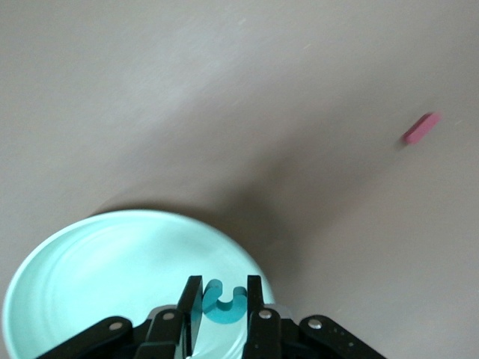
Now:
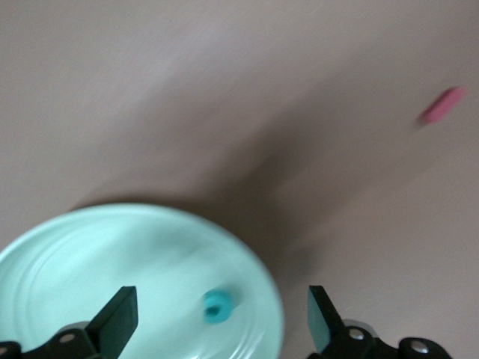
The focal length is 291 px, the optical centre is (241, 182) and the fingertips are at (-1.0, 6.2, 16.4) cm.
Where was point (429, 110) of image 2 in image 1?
[409, 133]
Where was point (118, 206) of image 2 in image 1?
[135, 212]
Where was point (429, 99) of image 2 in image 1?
[408, 123]
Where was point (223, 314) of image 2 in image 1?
[235, 315]
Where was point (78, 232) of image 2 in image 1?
[99, 233]
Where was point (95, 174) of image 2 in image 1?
[115, 184]
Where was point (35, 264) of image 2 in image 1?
[61, 260]
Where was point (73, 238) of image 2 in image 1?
[94, 239]
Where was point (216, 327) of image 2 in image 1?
[227, 327]
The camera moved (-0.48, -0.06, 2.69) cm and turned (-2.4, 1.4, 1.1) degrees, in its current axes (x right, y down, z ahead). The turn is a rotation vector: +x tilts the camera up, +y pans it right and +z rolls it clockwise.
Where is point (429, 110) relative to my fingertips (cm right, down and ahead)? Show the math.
Match in image 1: (409, 133)
Lens distortion: small
With the camera's turn undone = (409, 133) rotated by (2.4, -1.4, -1.1) degrees = (400, 118)
Disparity in x = 400 - 429 = -29 px
Pixels from centre = 400 - 241 = 159 px
Depth = (focal length * move right - pixels from centre * move ahead) / disparity = (291 * (-0.48) - 159 * 2.69) / (-29) = (-139.68 - 427.71) / (-29) = -567.39 / (-29) = 19.6 cm
Right of the camera = (x - centre x) * depth / focal length = (429 - 241) * 19.6 / 291 = 12.7 cm
Down from the camera = (y - centre y) * depth / focal length = (110 - 182) * 19.6 / 291 = -4.8 cm
Offset = (right, down, depth) - fingertips = (12.7, -4.8, 19.6) - (-1.0, 6.2, 16.4) = (13.7, -11.0, 3.2) cm
Between the fingers? no
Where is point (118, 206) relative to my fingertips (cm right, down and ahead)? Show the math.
Match in image 1: (135, 212)
Lens distortion: small
With the camera's turn undone = (135, 212) rotated by (2.4, -1.4, -1.1) degrees = (128, 202)
Disparity in x = 128 - 118 = 10 px
Pixels from centre = 128 - 241 = -113 px
Depth = (focal length * move right - pixels from centre * move ahead) / disparity = (291 * (-0.48) - (-113) * 2.69) / 10 = (-139.68 - (-303.97)) / 10 = 164.29 / 10 = 16.4 cm
Right of the camera = (x - centre x) * depth / focal length = (118 - 241) * 16.4 / 291 = -6.9 cm
Down from the camera = (y - centre y) * depth / focal length = (206 - 182) * 16.4 / 291 = 1.4 cm
Offset = (right, down, depth) - fingertips = (-6.9, 1.4, 16.4) - (-1.0, 6.2, 16.4) = (-5.9, -4.8, 0.0) cm
Between the fingers? no
